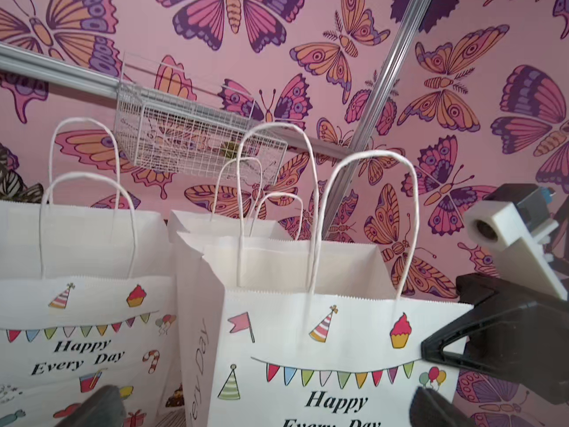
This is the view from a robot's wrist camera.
How far must the arm move sideways so the gripper is aligned with the bag at pixel column 305, row 370? Use centimetres. Use a full sentence.
=> The side-to-side move that centers the gripper on the bag at pixel column 305, row 370 is 2.7 cm right.
Estimate the distance between the camera and the bag at pixel column 305, row 370. Use centimetres. Use a full sentence.
=> The estimated depth of the bag at pixel column 305, row 370 from the camera is 22.6 cm.
